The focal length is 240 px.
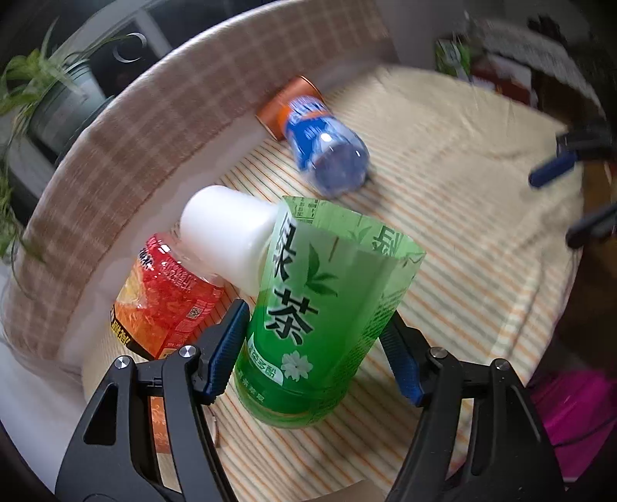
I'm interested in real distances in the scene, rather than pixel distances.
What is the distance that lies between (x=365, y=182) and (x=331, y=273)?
18.0cm

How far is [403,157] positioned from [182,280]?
9.53 inches

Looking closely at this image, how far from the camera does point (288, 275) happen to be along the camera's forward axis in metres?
0.076

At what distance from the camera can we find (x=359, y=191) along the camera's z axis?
0.227 meters

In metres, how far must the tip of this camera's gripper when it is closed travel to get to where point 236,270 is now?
0.056

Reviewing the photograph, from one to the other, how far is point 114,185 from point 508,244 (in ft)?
1.375

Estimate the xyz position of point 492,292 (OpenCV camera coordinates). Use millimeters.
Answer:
(139, 35, 139)

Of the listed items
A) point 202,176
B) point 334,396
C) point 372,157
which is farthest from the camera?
point 202,176

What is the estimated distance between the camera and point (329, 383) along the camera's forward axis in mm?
86

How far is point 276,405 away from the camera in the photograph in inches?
3.51

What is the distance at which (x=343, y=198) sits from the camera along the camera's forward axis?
0.750ft

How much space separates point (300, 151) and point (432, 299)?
0.165 meters

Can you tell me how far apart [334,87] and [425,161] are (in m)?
0.244

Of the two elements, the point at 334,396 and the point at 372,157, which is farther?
the point at 372,157

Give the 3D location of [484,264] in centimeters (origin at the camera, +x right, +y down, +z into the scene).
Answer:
(13.9, 1.5, 15.1)

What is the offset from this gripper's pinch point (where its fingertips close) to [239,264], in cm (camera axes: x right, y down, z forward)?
(-4.5, -2.3, 2.0)

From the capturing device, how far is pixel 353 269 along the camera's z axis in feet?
0.228

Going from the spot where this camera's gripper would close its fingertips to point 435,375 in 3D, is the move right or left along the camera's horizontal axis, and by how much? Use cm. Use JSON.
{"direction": "right", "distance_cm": 4.3}

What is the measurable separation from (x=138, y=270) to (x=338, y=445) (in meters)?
0.199

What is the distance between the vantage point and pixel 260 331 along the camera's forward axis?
0.088 meters

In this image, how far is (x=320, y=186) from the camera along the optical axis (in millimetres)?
209

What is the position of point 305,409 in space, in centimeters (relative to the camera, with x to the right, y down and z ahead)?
(-0.2, 7.4, 8.9)

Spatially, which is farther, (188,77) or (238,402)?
(188,77)

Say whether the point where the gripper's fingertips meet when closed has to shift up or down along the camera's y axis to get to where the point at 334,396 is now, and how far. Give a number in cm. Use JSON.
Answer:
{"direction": "down", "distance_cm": 3.4}

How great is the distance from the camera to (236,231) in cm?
15.5

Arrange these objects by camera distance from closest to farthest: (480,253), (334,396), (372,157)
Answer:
(334,396), (480,253), (372,157)

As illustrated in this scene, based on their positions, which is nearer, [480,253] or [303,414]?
[303,414]
